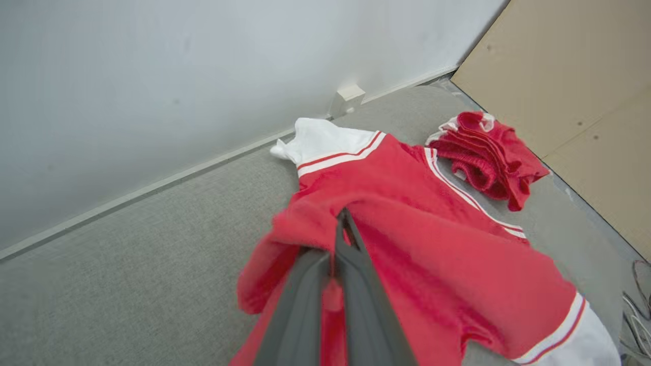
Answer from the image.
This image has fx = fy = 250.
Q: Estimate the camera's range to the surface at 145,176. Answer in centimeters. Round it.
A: 45
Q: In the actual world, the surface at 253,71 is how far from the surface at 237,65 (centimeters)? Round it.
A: 4
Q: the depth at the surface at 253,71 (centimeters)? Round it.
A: 44
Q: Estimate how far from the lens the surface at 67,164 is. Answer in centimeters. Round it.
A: 33
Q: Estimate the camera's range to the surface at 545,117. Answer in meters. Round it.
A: 1.05
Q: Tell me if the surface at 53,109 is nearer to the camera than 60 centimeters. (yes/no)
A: Yes.
